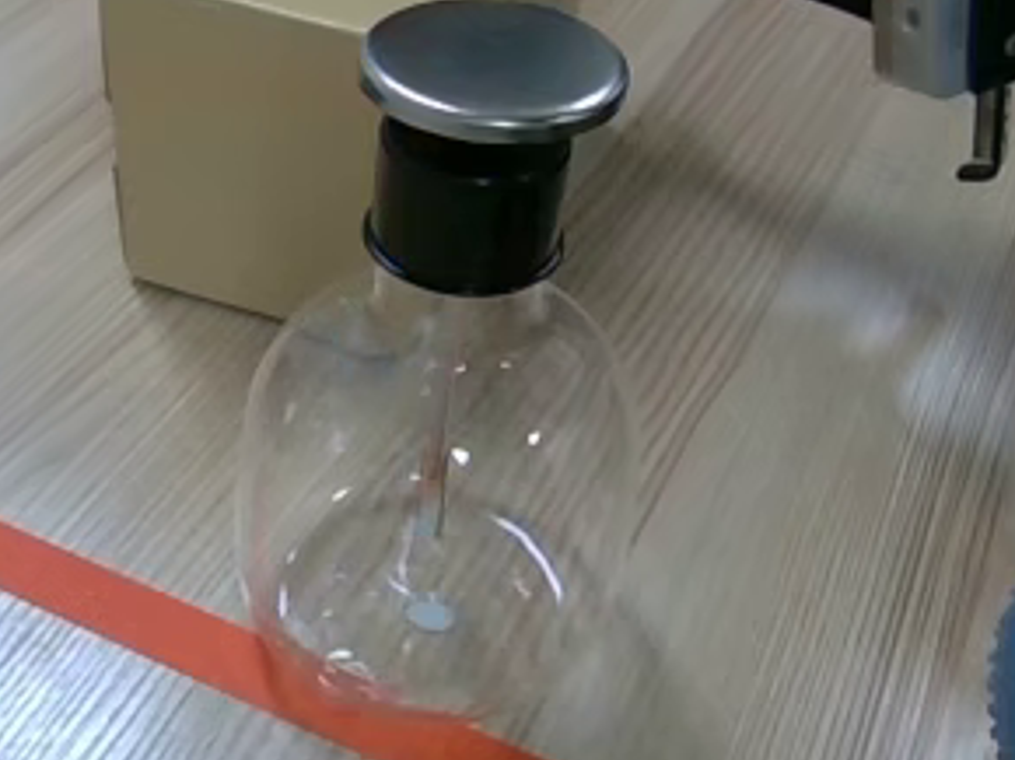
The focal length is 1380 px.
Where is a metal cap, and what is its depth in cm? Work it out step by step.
Position in the image: (477, 71)
Endpoints: (365, 70), (624, 70)
Size in pixels = 624 - 365 = 259 px
Physical size ~ 4.7 cm
Distance = focal length * physical size / size in pixels = 1380 * 4.7 / 259 = 25.0 cm
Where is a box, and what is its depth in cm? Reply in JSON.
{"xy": [236, 19], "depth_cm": 36.6}
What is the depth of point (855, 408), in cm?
41.0
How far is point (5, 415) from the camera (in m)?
0.40
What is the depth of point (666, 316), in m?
0.44
